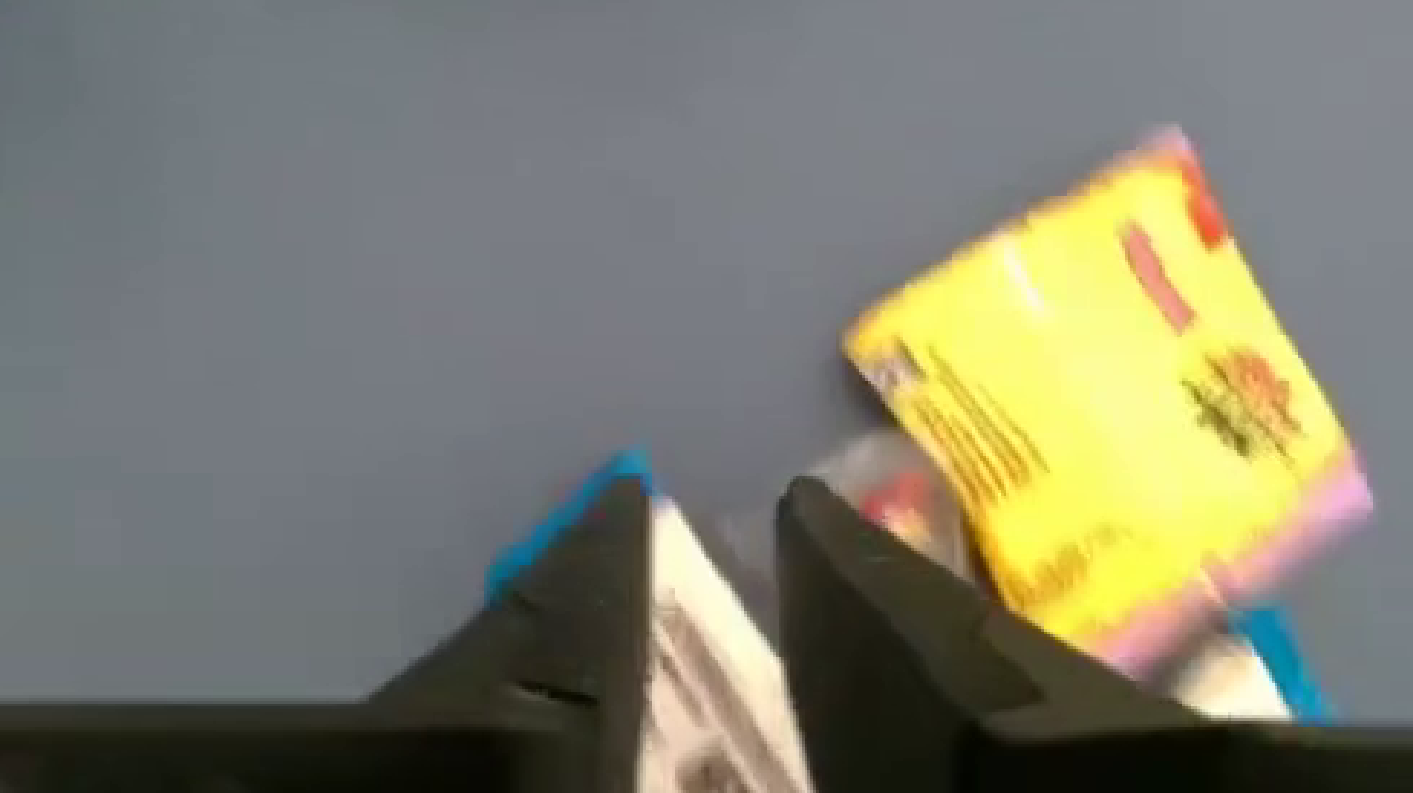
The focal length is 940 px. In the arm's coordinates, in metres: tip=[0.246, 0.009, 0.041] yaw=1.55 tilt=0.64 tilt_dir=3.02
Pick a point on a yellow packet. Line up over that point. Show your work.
Yellow packet: at (1079, 361)
Where the gripper would land: (683, 543)
Gap right in the image ≈ 0.072 m
Gap up in the image ≈ 0.034 m
Image right, in the arm's axes = (cos(yaw), sin(yaw)) = (cos(1.55), sin(1.55)) = (0.021, 1.000)
Image up, in the arm's axes = (-sin(yaw), cos(yaw)) = (-1.000, 0.021)
Move = gap right · image right + gap up · image up = 0.072 · (0.021, 1.000) + 0.034 · (-1.000, 0.021) = (-0.032, 0.073) m
Goal = tip + move = (0.246, 0.009) + (-0.032, 0.073) = (0.214, 0.082) m
Length of the move = √((-0.032)² + 0.073²) = 0.080 m
Already lined up (within 0.02 m)? 0.080 ≥ 0.02, so no
